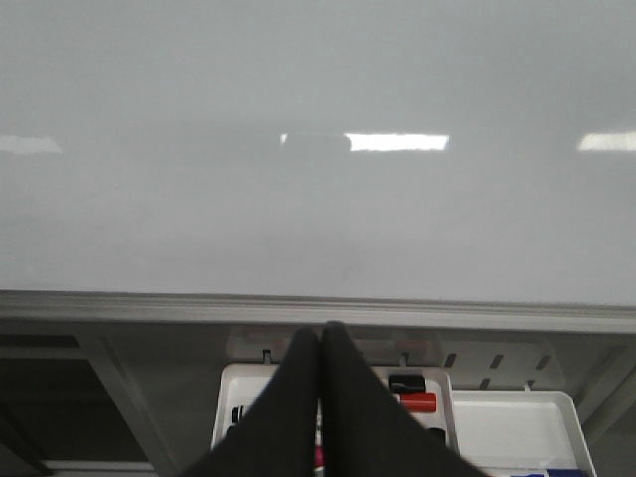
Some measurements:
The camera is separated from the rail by 30.8 centimeters.
